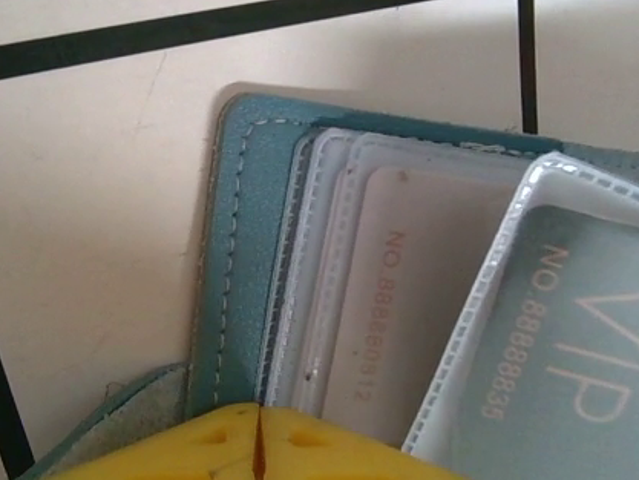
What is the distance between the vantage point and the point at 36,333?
0.08 meters

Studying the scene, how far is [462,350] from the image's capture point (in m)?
0.10

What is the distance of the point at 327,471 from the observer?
0.07m

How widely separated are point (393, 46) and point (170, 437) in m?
0.07

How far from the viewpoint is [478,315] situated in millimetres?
97

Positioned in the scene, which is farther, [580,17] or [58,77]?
[580,17]

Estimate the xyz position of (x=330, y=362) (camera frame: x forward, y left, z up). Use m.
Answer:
(0.094, -0.001, -0.019)

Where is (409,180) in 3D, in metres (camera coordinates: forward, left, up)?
(0.092, -0.013, 0.009)

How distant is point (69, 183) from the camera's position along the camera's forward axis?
76 mm

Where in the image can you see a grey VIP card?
[599,364]

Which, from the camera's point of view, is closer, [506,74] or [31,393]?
[31,393]

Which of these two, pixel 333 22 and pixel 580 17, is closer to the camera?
pixel 333 22

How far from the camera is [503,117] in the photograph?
0.11 m

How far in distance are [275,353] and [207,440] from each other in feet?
0.06

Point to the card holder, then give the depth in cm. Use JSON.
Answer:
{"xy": [232, 256], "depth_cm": 8.8}

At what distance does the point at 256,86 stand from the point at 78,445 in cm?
5.7

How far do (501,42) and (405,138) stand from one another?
30 mm

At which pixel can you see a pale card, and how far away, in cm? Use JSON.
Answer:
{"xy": [408, 287], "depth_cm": 9.4}

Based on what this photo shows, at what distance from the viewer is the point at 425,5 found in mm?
98

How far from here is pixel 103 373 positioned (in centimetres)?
8.5
